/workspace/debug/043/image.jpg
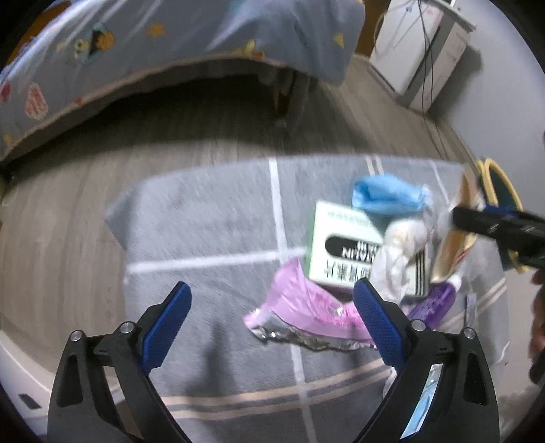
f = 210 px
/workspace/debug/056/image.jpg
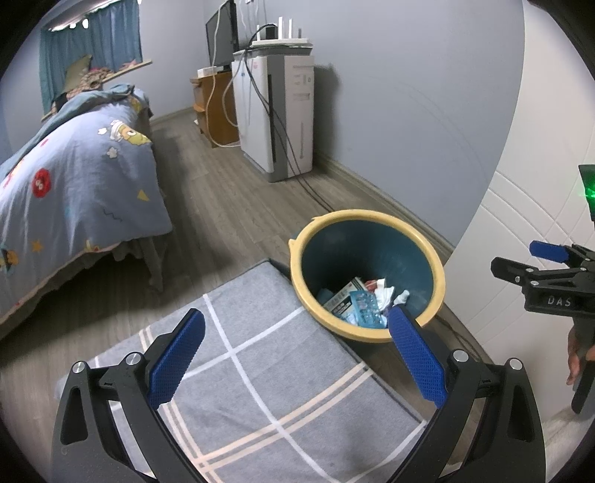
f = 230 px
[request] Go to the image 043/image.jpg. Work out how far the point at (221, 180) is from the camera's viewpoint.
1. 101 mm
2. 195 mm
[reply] 2
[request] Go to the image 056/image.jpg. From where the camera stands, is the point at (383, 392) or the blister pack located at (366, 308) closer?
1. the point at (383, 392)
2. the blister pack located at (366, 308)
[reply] 1
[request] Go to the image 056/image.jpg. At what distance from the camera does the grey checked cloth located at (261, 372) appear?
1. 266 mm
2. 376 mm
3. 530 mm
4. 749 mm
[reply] 1
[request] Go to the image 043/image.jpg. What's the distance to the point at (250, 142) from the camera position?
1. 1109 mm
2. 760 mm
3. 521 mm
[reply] 3
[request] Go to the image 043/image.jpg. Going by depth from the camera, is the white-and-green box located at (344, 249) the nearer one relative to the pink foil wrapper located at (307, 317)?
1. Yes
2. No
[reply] 2
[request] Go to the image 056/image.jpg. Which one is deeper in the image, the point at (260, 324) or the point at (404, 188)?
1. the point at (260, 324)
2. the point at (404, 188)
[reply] 2
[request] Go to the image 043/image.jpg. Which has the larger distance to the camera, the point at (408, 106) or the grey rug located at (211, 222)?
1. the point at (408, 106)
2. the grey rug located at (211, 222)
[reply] 1
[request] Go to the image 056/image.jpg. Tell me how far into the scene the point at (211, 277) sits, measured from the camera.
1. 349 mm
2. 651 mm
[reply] 2
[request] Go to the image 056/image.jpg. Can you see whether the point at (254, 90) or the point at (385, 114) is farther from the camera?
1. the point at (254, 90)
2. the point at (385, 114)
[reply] 1
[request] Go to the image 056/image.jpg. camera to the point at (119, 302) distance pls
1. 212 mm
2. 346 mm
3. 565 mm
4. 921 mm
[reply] 3
